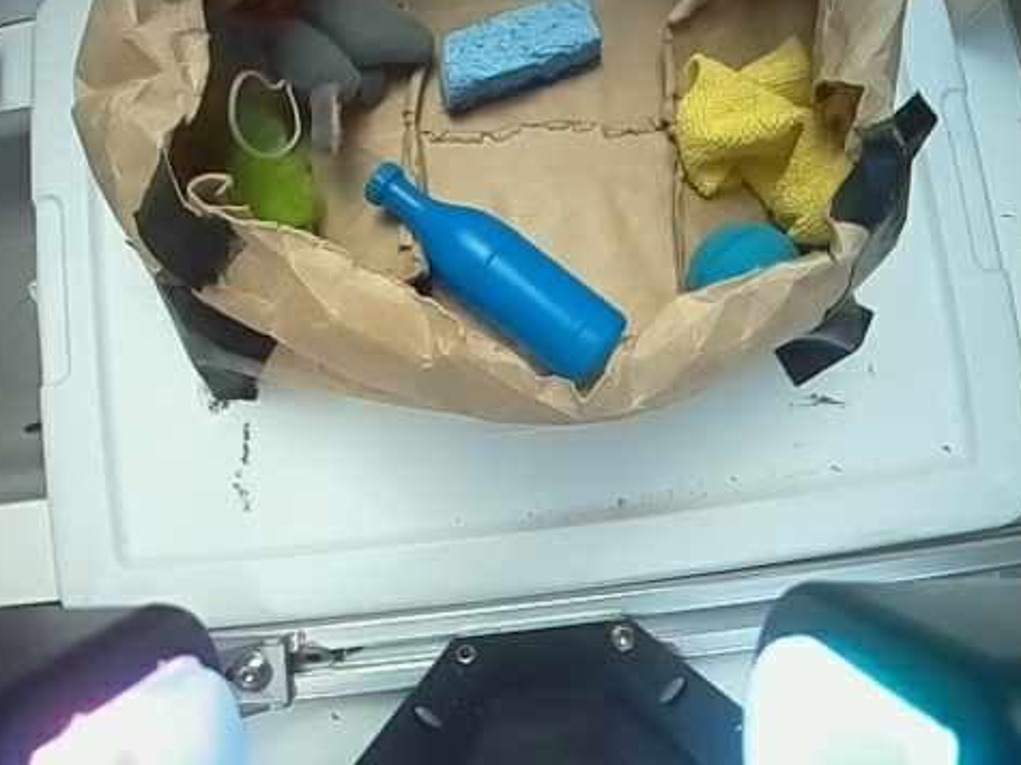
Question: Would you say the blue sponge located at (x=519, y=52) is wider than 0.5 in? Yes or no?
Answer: Yes

